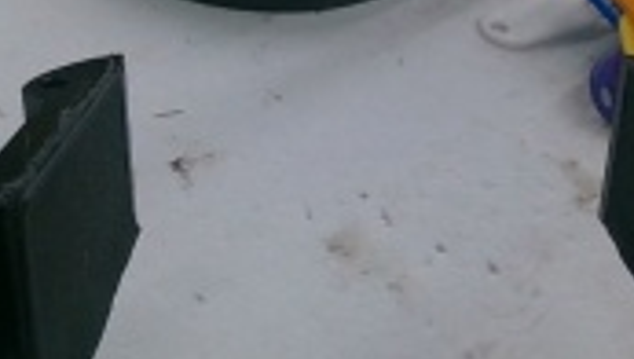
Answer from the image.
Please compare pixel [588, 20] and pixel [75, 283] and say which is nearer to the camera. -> Pixel [75, 283].
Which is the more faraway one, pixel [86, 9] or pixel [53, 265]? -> Pixel [86, 9].
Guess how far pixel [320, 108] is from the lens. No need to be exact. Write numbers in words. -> Two hundred forty-five millimetres.
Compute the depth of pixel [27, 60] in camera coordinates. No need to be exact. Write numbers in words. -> Two hundred forty-nine millimetres.
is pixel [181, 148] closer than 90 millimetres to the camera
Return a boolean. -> False
